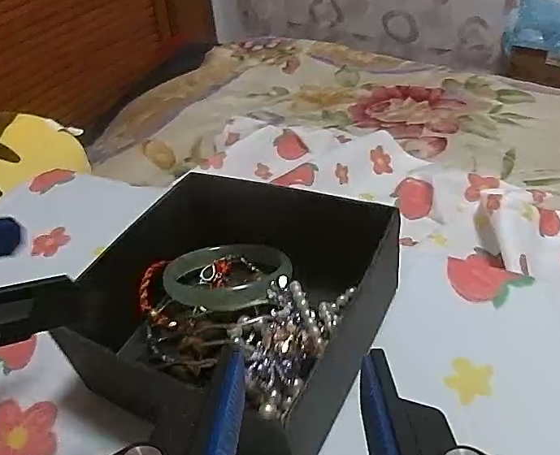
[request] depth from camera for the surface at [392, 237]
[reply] 0.231 m.
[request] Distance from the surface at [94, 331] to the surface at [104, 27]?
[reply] 1.065 m.
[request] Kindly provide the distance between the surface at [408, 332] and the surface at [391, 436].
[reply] 0.167 m.
